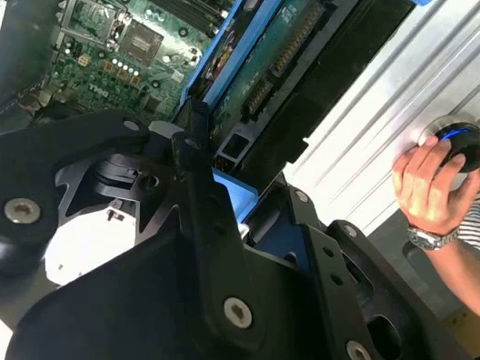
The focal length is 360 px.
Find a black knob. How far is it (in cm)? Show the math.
Position in the image: (460, 142)
Opposite edges: (456, 123), (469, 171)
Size in pixels = sqrt((469 - 456)^2 + (171 - 123)^2) = 50 px
True size ≈ 6.3 cm
Distance from the camera = focal length * true size / size in pixels = 360 * 6.3 / 50 = 45.4 cm
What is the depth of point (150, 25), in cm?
42.3
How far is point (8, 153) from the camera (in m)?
0.08
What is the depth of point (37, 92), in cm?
44.8
